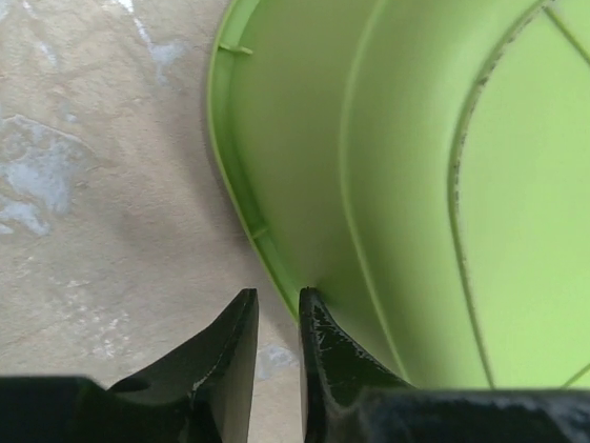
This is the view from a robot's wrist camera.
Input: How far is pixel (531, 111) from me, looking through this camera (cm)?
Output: 10.9 cm.
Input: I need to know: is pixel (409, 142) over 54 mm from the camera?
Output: Yep.
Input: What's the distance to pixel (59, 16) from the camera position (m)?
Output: 0.127 m.
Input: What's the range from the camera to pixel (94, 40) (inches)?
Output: 5.2 in.
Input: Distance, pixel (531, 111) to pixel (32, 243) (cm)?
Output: 14.9 cm.
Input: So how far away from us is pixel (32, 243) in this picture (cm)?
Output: 14.3 cm.
